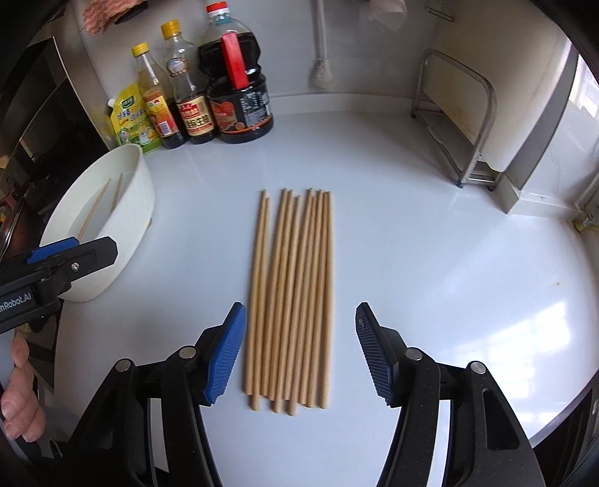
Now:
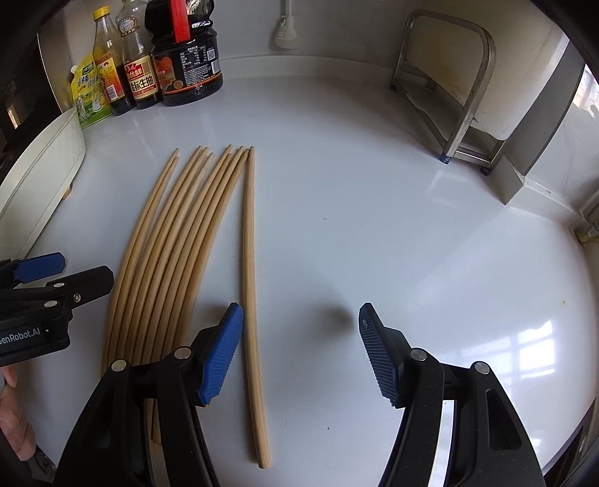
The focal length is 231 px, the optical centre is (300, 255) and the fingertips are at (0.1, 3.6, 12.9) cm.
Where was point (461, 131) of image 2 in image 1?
[472, 165]
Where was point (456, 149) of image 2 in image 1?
[469, 176]
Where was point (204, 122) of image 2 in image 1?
[260, 159]
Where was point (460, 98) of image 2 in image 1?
[470, 137]
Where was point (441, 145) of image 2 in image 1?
[457, 174]
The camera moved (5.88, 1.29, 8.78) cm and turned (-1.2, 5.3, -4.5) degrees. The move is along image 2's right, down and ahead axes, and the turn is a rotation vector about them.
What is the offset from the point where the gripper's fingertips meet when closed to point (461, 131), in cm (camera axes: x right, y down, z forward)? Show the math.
Same point in image 1: (472, 165)
Lens distortion: too large to triangulate
Estimated depth ≈ 16.3 cm
Right of the camera ≈ 16.0 cm
Down from the camera ≈ -12.3 cm
Offset = (right, down, depth) - fingertips = (16.0, -12.3, 16.3) - (0.1, 3.6, 12.9) = (15.9, -15.9, 3.4) cm
Is that point where the fingertips would close? no
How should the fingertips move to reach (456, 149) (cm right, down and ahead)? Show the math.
Same point in image 1: (469, 176)
Lens distortion: too large to triangulate
Estimated depth ≈ 18.8 cm
Right of the camera ≈ 16.9 cm
Down from the camera ≈ -11.5 cm
Offset = (right, down, depth) - fingertips = (16.9, -11.5, 18.8) - (0.1, 3.6, 12.9) = (16.8, -15.1, 5.9) cm
Is that point where the fingertips would close? no
